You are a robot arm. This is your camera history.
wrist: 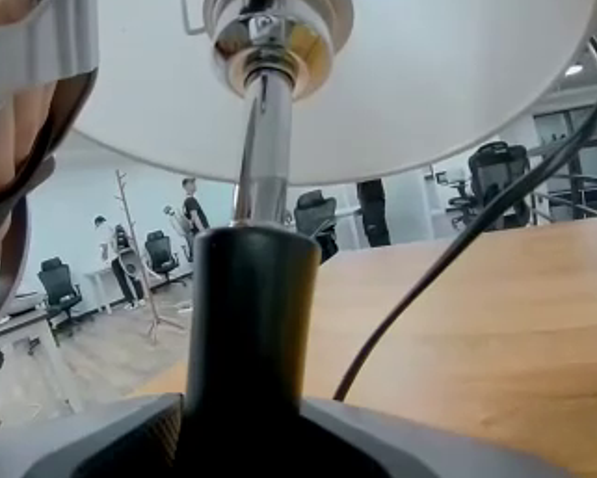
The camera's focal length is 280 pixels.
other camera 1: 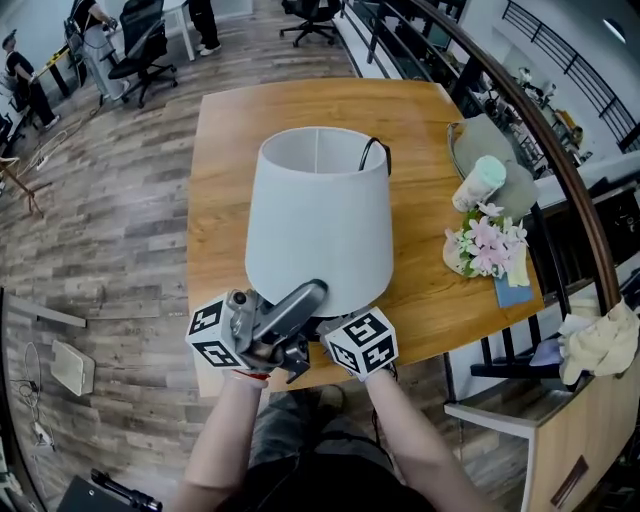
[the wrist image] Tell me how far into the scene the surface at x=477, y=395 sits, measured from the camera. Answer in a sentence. The camera is 0.21 m from the surface at x=477, y=395.
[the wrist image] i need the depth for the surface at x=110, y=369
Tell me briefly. 1.88 m.
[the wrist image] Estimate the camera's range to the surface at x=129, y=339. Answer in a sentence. It's about 2.52 m away.
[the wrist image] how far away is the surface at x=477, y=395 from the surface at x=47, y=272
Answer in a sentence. That's roughly 4.95 m.
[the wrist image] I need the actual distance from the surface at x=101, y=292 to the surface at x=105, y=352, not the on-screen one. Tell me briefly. ~2.04 m
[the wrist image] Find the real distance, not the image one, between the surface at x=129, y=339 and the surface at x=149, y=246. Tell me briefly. 2.40 m or so.
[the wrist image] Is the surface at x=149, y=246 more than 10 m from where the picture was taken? no
